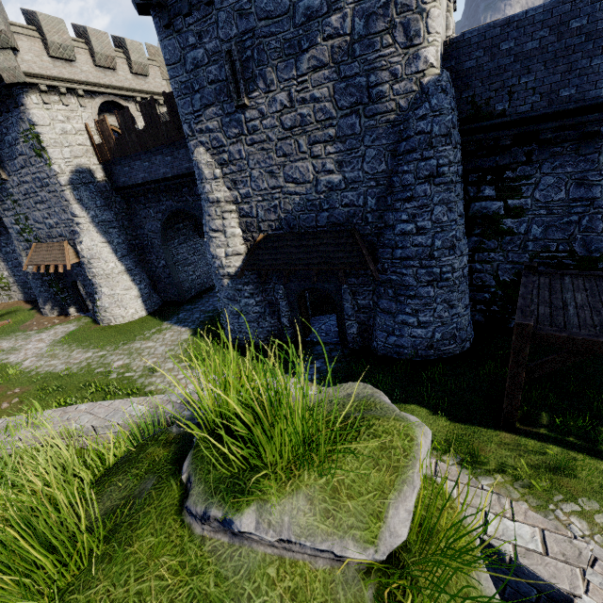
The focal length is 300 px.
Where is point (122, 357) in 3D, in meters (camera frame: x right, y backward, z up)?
(-9.60, -16.22, -3.02)

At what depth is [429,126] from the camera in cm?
883

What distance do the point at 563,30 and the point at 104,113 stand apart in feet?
78.8

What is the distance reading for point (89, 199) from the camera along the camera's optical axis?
735 inches

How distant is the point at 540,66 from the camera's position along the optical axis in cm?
834

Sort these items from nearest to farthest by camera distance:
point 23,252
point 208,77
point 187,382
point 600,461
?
point 600,461, point 208,77, point 187,382, point 23,252

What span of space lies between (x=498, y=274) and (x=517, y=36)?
23.7ft

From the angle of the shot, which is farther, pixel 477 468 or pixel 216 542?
pixel 477 468

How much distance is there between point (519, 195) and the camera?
10156mm

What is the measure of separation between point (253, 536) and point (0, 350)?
2656 centimetres

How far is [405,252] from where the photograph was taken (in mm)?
10227

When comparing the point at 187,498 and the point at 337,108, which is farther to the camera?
the point at 337,108

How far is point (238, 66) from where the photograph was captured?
34.5 feet

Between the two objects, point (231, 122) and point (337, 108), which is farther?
point (231, 122)

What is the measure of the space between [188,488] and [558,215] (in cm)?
1260

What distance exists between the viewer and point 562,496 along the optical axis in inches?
257

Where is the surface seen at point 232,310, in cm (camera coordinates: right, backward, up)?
(-343, -1493, -44)

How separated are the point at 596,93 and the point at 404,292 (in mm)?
7187

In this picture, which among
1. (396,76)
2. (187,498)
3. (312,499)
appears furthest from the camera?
(396,76)

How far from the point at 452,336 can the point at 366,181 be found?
20.9ft

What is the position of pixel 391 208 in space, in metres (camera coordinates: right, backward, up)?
(3.08, -10.32, 3.18)

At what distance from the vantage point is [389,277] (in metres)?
11.1

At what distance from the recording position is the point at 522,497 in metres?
6.71
